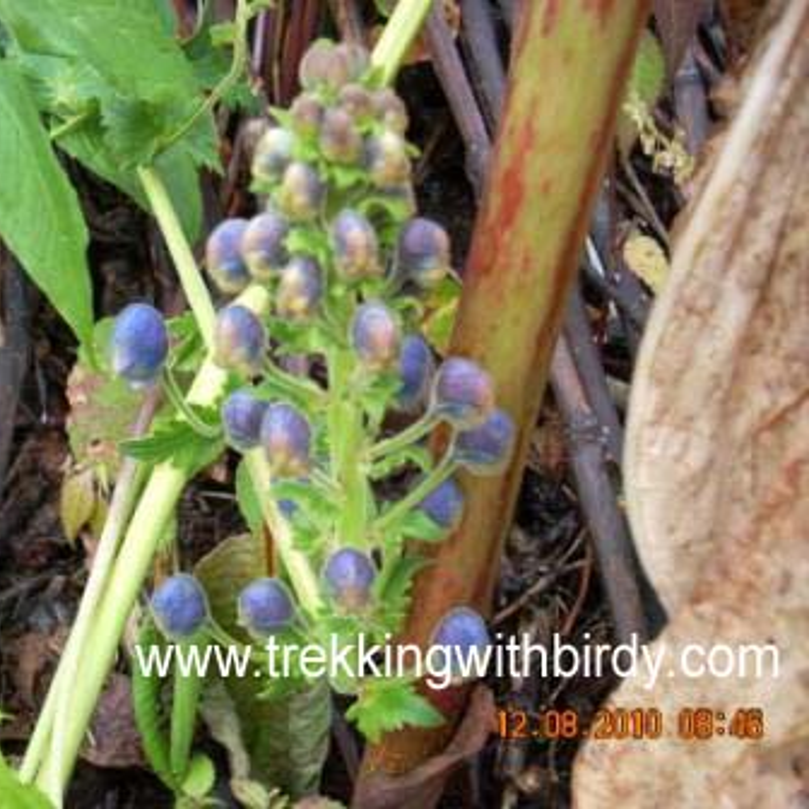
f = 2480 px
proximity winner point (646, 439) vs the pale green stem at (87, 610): point (646, 439)
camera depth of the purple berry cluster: 44.3 centimeters
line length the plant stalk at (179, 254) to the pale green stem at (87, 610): 7.8 centimeters
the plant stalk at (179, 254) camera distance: 52.6 centimeters
